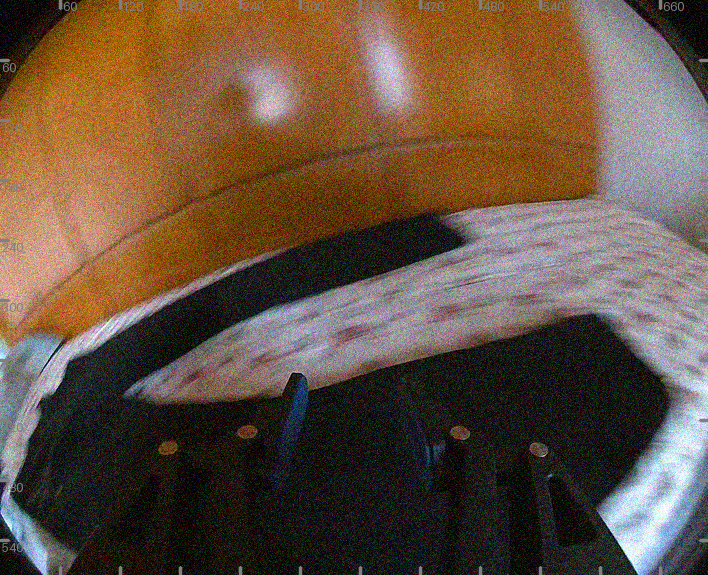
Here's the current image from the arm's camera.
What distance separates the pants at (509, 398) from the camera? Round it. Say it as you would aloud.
sixteen centimetres
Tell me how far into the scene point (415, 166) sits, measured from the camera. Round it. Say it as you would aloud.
forty-eight centimetres
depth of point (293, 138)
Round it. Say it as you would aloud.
forty-one centimetres
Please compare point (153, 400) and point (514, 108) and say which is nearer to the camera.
point (153, 400)
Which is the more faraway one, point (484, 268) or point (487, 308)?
point (484, 268)
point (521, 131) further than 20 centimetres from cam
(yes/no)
yes
